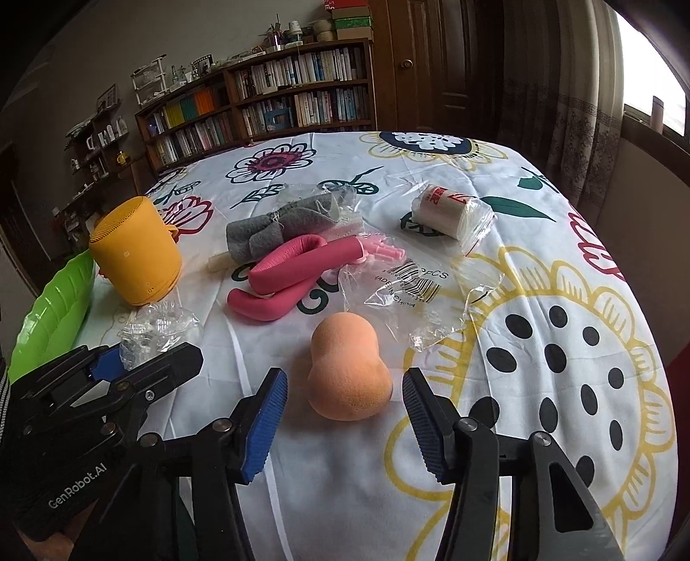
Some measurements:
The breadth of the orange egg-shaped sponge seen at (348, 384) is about 3.2 cm.
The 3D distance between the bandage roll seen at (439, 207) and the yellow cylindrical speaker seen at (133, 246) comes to 23.8 cm.
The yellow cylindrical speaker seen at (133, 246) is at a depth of 15.0 cm.
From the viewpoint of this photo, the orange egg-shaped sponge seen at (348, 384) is 10.5 cm away.
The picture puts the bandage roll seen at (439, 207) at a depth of 18.7 cm.
